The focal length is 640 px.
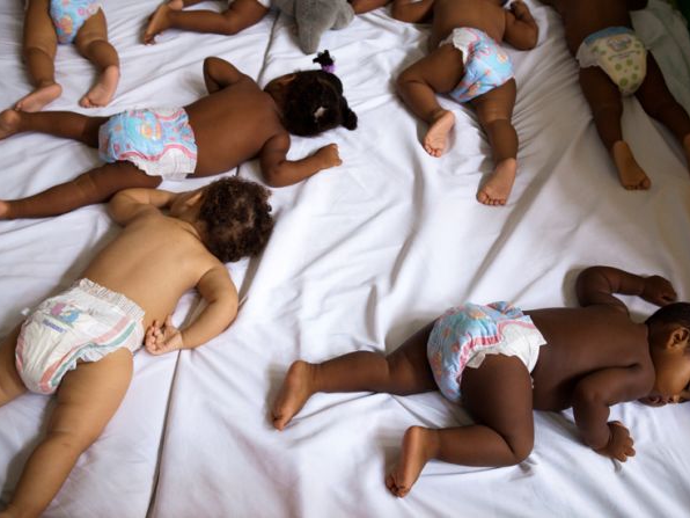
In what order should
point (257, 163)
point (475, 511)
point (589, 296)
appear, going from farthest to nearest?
point (257, 163) > point (589, 296) > point (475, 511)

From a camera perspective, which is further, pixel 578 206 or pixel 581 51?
pixel 581 51

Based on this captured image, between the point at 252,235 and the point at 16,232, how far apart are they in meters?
0.51

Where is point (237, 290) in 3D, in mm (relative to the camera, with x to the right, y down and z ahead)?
(-222, 65, 1359)

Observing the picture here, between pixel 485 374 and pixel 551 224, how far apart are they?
484mm

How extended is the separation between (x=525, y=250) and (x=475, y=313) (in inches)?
11.8

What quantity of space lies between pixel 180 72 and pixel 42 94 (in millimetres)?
350

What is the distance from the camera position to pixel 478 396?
112 cm

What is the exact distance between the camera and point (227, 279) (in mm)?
1329

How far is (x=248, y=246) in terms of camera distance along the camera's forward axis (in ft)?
4.53

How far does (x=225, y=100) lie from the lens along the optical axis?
1607mm

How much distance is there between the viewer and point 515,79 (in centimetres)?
181

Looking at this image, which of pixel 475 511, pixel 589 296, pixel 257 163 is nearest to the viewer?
pixel 475 511

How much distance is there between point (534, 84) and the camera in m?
1.80

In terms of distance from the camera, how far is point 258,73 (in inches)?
71.8

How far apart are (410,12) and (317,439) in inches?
54.9

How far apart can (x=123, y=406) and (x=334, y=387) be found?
14.8 inches

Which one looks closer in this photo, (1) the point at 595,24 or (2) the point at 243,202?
(2) the point at 243,202

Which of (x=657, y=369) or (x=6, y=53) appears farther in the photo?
(x=6, y=53)

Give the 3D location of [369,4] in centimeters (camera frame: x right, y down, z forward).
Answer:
(8, -79, 200)

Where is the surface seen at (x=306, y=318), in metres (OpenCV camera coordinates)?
(-0.08, 0.12, 1.29)

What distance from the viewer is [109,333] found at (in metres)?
1.17

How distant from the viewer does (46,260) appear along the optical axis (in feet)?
4.51
